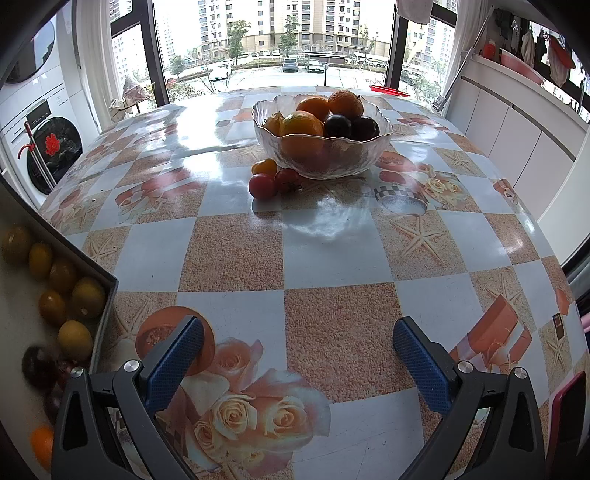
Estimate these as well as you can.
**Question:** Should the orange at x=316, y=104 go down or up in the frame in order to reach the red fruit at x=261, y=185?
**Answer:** down

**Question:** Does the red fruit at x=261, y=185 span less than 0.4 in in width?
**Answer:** no

